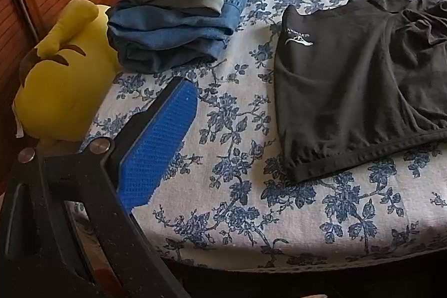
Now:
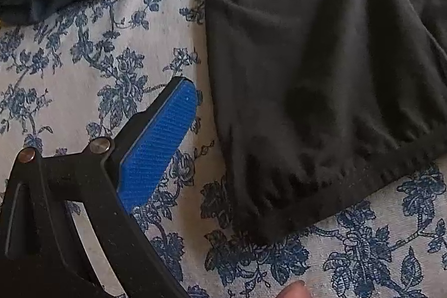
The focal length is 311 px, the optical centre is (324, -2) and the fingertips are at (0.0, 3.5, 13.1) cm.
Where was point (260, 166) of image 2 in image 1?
[298, 144]
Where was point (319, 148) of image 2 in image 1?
[328, 139]
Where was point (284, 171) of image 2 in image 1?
[309, 147]
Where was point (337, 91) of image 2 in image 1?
[342, 117]
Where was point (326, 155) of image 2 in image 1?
[331, 143]
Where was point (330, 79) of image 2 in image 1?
[340, 110]
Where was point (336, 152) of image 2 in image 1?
[336, 143]
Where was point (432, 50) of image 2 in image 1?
[398, 101]
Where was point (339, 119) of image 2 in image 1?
[341, 129]
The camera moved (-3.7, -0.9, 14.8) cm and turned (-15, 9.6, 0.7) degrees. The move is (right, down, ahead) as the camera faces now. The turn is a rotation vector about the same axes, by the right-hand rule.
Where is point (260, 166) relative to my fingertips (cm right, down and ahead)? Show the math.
Same point in image 1: (298, 144)
Lens distortion: large, but it mostly cancels out here
Without the rotation = (298, 144) rotated by (15, -9.6, -0.7) degrees = (250, 57)
Disparity in y = 57 - 166 = -109 px
Pixels from centre = 57 - (-2) = 59 px
Depth = (focal length * move down - pixels from centre * move ahead) / disparity = (311 * (-0.9) - 59 * 14.8) / (-109) = (-279.9 - 873.2) / (-109) = -1153.1 / (-109) = 10.6 cm
Right of the camera: about -2.5 cm
Down from the camera: about 6.5 cm
From the fingertips = (right, down, depth) - fingertips = (-2.5, 6.5, 10.6) - (0.0, 3.5, 13.1) = (-2.5, 3.0, -2.5) cm
Would closing now pinch that exact spot? no
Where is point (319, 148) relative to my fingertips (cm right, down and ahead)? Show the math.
Same point in image 1: (328, 139)
Lens distortion: too large to triangulate
Depth: about 12.4 cm
Right of the camera: about -0.2 cm
Down from the camera: about 6.5 cm
From the fingertips = (right, down, depth) - fingertips = (-0.2, 6.5, 12.4) - (0.0, 3.5, 13.1) = (-0.2, 3.0, -0.7) cm
Would closing now pinch that exact spot? no
